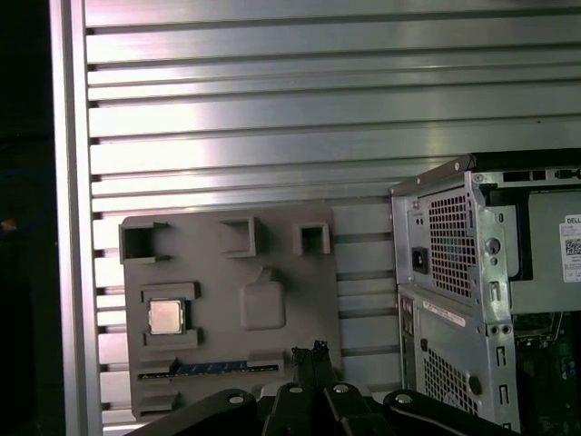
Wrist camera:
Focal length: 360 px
1. What distance is the grey holder block at 311,236 from the camera at?
About 0.363 metres.
2. Before I pick it up, is the grey holder block at 311,236 wider than 0.014 metres? True or false?
True.
